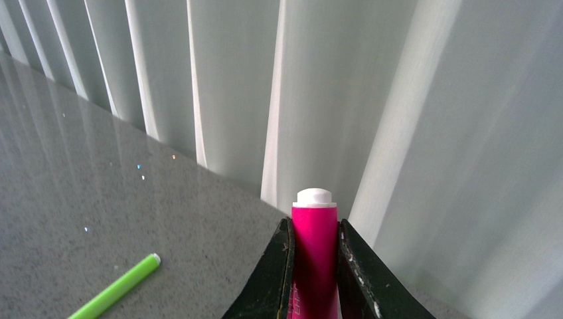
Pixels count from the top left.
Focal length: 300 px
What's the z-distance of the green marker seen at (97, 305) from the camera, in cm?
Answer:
The depth is 29.4 cm.
